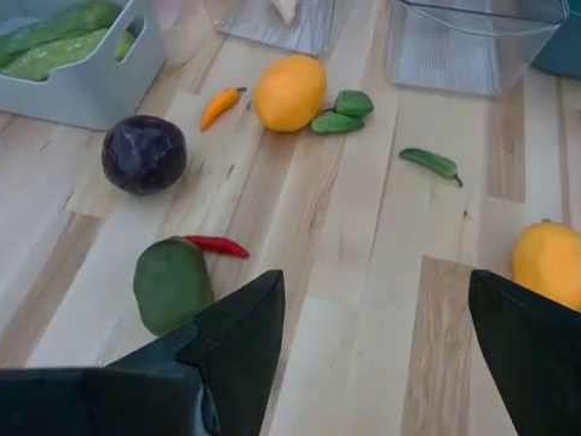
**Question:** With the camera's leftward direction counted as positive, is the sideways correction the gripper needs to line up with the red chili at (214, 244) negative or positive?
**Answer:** Positive.

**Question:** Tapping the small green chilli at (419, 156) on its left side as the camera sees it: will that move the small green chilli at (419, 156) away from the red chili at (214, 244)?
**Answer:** Yes.

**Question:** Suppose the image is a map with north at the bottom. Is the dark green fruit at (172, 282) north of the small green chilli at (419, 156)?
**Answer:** Yes.

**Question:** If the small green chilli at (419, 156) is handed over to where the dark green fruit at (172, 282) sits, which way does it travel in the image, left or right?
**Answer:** Left.

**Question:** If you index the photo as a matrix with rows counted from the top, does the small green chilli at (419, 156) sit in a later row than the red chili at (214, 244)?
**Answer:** No.

